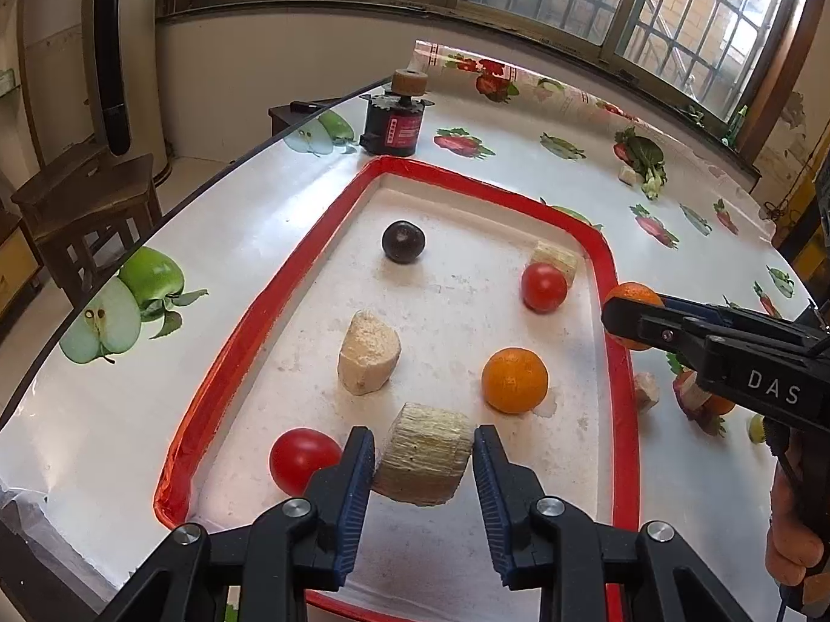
| depth reading for the tan chunk at (428,447) (centimeters) | 11.4 |
| the tan chunk at (428,447) grasp width (centimeters) | 2.6 |
